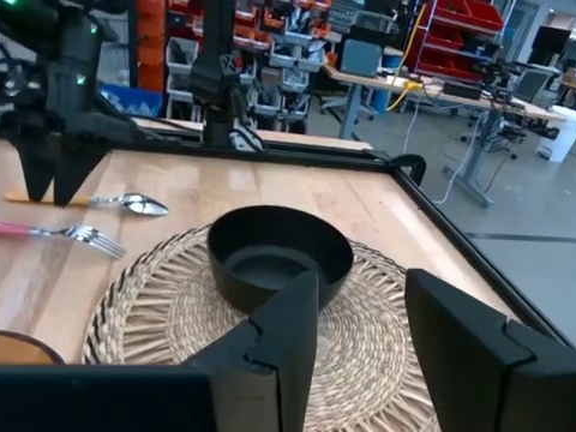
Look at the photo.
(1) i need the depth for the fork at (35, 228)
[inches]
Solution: I'd estimate 18.9 inches.
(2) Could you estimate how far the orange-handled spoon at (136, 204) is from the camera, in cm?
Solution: It's 55.5 centimetres away.
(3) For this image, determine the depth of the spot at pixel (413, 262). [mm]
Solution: Somewhere near 550 millimetres.
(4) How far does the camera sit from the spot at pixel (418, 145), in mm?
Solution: Somewhere near 3947 millimetres.
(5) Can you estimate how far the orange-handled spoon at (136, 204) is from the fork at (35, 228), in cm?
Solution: It's about 11.9 centimetres.
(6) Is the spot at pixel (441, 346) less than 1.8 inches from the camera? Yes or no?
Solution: No.
